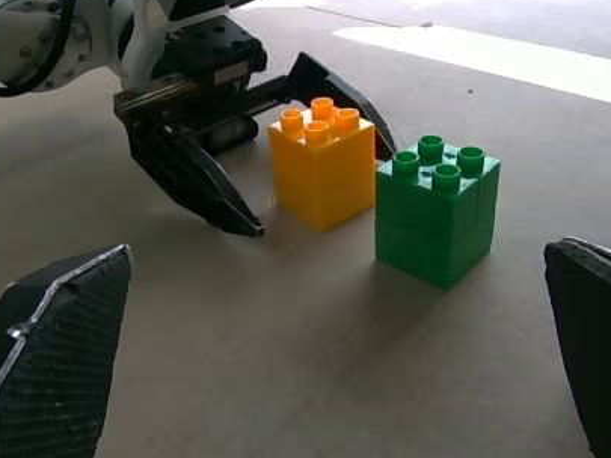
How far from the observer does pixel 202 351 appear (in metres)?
0.208

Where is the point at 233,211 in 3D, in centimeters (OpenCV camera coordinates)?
(-3.1, -0.8, 25.4)

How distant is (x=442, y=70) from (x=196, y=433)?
30.2 cm

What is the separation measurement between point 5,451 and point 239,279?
17.8 cm

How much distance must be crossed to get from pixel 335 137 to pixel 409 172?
45 mm

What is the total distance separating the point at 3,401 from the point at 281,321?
159 millimetres

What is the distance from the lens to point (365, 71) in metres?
0.408

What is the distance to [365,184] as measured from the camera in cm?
26.1

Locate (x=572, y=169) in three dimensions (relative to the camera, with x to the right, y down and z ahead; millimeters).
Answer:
(126, -28, 284)

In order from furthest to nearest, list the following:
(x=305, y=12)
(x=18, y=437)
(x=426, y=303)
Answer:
1. (x=305, y=12)
2. (x=426, y=303)
3. (x=18, y=437)

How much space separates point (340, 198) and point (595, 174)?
12.3 cm

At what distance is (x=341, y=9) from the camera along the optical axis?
0.544 m

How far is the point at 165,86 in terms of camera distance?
0.270 metres

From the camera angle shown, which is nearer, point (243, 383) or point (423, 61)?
point (243, 383)

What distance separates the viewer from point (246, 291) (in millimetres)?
234

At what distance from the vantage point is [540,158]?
11.60 inches

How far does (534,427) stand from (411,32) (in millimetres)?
369

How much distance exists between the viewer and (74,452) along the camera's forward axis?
77 mm

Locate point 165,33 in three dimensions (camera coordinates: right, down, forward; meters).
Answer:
(-0.066, -0.092, 0.274)

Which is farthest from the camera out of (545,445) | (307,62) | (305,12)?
(305,12)

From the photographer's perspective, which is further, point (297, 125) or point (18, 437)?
point (297, 125)

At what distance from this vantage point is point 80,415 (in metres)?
0.078
